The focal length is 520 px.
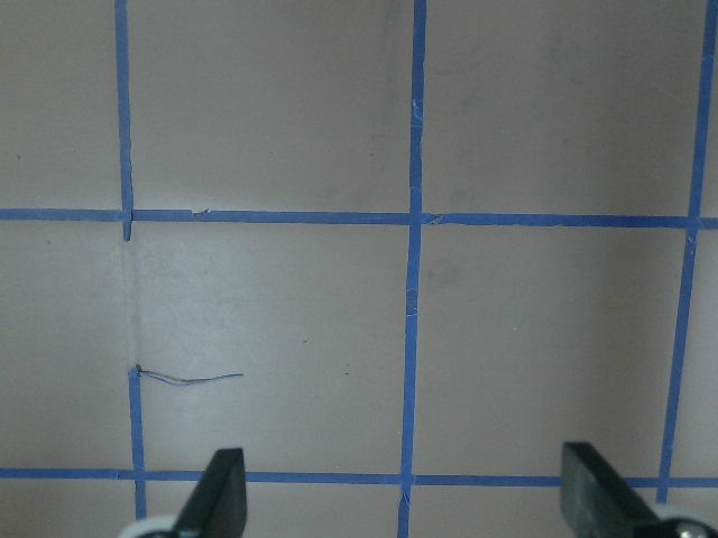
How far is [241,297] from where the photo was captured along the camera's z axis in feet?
1.500

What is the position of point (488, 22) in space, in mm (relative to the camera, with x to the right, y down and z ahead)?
(103, -199, 422)

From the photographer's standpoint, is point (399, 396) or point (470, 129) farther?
point (399, 396)

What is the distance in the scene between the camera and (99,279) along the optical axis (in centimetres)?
45.5

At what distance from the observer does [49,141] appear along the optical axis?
17.23 inches

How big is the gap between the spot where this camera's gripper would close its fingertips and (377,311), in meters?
0.299

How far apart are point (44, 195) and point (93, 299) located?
3.85 inches

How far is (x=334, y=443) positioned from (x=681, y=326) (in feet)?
1.069

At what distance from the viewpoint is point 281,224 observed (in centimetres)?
44.7

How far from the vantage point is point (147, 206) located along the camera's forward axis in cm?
44.5

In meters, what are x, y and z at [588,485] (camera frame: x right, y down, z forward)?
(0.056, 0.053, 0.128)

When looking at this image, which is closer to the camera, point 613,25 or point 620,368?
point 613,25

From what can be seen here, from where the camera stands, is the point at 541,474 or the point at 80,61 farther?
the point at 541,474

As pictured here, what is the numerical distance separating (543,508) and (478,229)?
270 mm

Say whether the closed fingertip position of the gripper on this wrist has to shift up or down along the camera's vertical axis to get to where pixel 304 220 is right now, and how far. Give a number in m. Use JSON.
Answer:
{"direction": "up", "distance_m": 0.099}

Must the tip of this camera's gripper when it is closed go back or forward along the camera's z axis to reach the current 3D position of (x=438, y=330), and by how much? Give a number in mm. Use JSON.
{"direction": "forward", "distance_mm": 301}

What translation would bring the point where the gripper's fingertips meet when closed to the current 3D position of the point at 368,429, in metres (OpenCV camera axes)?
(-0.005, 0.089, 0.315)

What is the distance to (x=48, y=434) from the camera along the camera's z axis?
0.477m

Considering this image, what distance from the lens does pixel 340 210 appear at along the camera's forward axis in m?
0.445

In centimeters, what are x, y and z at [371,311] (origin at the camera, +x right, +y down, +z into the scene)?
(0.9, 3.7, 45.8)

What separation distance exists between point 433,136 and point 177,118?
0.701ft

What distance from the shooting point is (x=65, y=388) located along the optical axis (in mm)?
470

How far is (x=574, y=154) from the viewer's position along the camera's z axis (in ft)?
1.435

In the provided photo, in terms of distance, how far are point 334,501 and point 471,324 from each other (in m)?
0.209

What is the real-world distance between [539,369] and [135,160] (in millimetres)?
394
